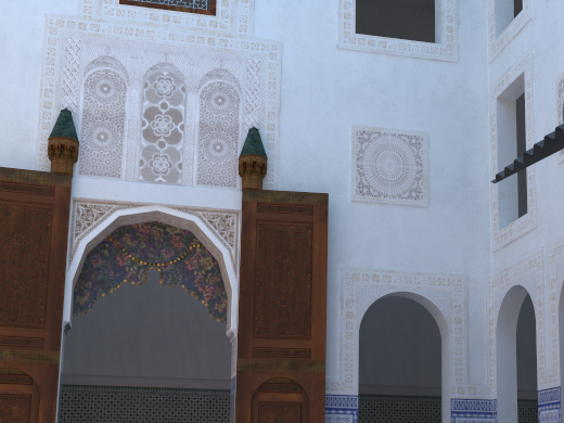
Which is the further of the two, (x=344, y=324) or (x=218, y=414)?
(x=218, y=414)

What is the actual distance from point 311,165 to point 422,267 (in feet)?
3.39

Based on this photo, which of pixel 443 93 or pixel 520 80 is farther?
pixel 443 93

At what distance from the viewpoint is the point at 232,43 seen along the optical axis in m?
6.70

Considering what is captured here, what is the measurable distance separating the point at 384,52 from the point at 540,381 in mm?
2635

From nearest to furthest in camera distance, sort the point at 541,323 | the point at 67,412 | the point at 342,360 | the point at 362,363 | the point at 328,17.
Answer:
the point at 541,323, the point at 342,360, the point at 328,17, the point at 67,412, the point at 362,363

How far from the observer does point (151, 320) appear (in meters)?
8.38

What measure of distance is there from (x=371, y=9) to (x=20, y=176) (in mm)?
4637

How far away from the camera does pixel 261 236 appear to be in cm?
628

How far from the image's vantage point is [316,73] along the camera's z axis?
676 centimetres

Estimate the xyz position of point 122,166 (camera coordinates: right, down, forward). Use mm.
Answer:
(-1034, -283, 6332)

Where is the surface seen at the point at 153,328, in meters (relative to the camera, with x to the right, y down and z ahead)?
(-1.12, 1.03, 8.37)

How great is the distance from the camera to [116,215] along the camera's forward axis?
6250mm

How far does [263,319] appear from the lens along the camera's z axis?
20.1 ft

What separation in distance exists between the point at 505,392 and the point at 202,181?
249 cm

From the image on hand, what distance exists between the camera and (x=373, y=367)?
28.2ft

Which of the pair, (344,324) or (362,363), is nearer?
(344,324)

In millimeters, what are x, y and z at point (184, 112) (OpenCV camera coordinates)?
(-642, -653, 6506)

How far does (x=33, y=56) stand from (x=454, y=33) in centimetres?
295

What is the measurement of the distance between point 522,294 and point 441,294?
0.55 m

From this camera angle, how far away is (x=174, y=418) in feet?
26.9

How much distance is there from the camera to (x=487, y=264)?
260 inches

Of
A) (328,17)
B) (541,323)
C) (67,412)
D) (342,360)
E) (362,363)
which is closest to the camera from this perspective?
(541,323)
